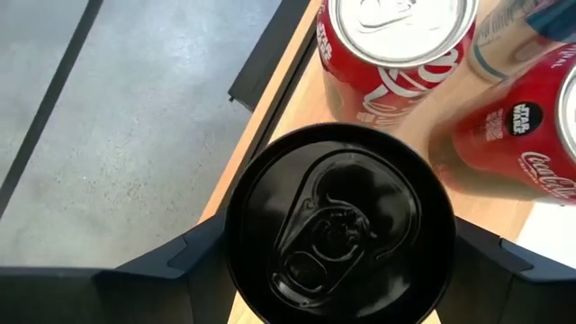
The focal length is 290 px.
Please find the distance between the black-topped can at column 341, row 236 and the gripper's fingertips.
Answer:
around 2.7 centimeters
